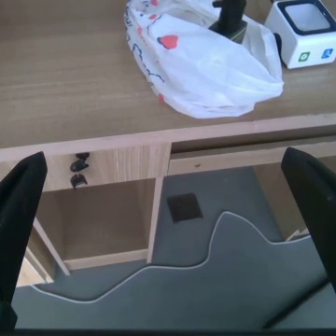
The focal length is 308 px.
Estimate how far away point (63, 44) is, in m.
0.57
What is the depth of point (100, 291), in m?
0.98
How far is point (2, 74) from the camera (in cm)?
51.8
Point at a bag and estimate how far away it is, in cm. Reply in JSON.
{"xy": [210, 56], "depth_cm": 40.4}
